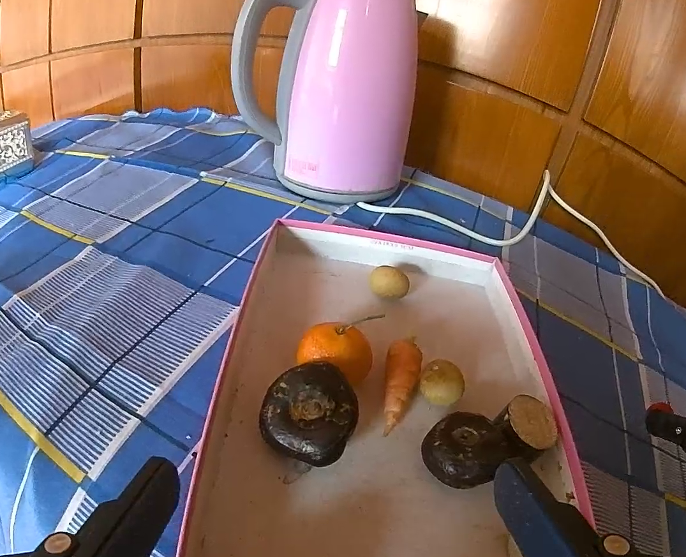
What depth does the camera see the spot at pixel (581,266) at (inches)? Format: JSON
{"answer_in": 16.5}
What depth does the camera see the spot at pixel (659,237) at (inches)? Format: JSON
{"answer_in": 17.0}
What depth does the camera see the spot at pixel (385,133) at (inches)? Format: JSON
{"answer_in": 14.9}
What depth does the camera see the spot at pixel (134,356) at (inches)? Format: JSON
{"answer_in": 8.2}
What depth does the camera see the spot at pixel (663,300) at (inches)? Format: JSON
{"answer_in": 14.9}
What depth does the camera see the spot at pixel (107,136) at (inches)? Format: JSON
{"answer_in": 21.6}
